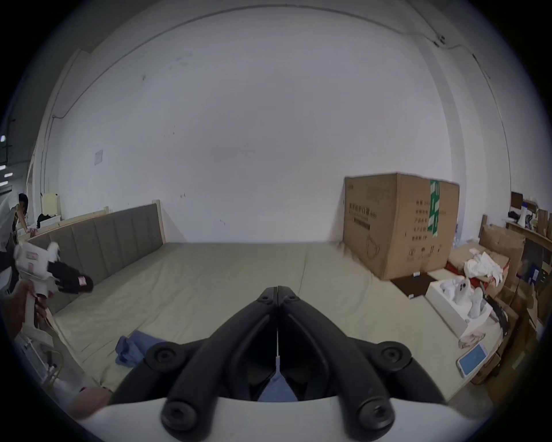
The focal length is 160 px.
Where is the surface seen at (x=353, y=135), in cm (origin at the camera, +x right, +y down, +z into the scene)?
(58.5, -65.0, 103.3)

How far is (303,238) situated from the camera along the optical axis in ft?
4.000

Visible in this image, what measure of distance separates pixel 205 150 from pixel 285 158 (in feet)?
2.002

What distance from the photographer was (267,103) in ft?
3.309

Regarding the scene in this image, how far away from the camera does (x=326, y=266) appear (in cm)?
82.7

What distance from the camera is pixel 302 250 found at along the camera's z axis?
41.53 inches

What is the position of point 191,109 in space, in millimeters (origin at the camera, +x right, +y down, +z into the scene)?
(-692, -918, 1019)

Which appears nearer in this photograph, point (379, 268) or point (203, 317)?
point (203, 317)

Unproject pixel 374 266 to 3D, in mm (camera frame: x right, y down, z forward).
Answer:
(502, 230, 715)

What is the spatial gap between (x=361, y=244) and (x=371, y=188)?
34.0cm

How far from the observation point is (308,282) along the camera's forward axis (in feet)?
2.232

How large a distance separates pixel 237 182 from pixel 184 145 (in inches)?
22.07

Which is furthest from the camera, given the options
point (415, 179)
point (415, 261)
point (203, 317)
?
point (415, 261)

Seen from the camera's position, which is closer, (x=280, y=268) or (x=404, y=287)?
(x=404, y=287)

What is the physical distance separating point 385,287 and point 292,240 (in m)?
0.754

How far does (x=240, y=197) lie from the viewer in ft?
3.830

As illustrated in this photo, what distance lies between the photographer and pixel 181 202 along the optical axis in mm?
1184

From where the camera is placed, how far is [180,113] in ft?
3.361

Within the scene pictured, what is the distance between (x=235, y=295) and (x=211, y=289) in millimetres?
120

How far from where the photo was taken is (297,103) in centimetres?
100.2

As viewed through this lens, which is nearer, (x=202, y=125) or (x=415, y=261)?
(x=415, y=261)

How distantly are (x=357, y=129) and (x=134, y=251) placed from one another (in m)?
1.855

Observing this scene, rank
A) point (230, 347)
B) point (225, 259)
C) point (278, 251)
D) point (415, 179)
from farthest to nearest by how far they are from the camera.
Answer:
point (278, 251) → point (225, 259) → point (415, 179) → point (230, 347)
